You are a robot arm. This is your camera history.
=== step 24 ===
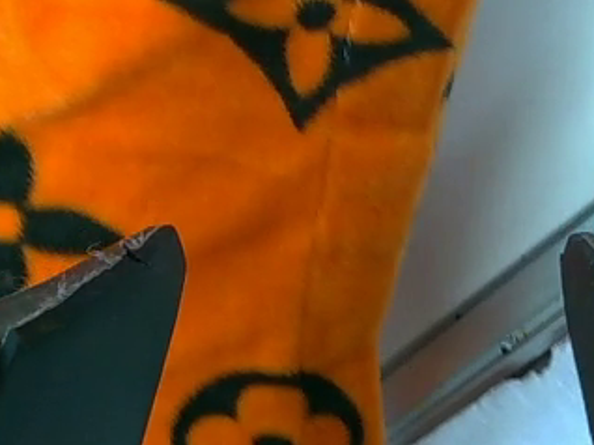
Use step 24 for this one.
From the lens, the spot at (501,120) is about 0.344 meters away.
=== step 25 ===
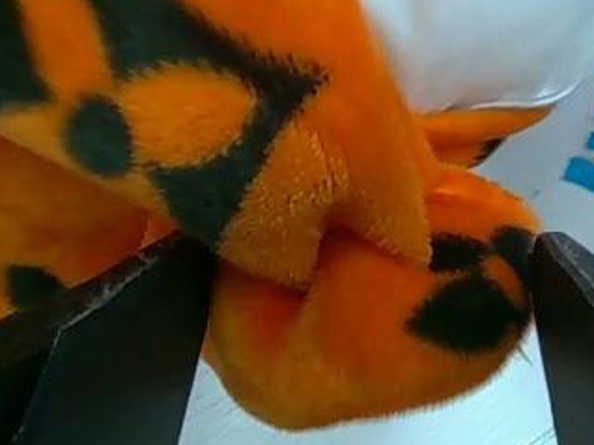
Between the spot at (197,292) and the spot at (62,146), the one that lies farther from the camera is the spot at (197,292).
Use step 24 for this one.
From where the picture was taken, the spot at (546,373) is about 0.357 meters away.
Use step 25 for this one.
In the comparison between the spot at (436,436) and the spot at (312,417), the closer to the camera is the spot at (312,417).
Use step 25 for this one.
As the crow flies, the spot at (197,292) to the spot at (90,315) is 0.044 meters.
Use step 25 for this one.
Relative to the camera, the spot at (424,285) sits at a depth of 0.125 meters.
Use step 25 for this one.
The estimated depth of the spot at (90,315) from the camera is 0.102 meters.
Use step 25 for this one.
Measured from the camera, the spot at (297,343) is 0.130 meters away.
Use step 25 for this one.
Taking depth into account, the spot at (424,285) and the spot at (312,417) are 0.031 meters apart.
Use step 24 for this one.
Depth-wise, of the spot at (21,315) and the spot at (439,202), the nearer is the spot at (21,315).
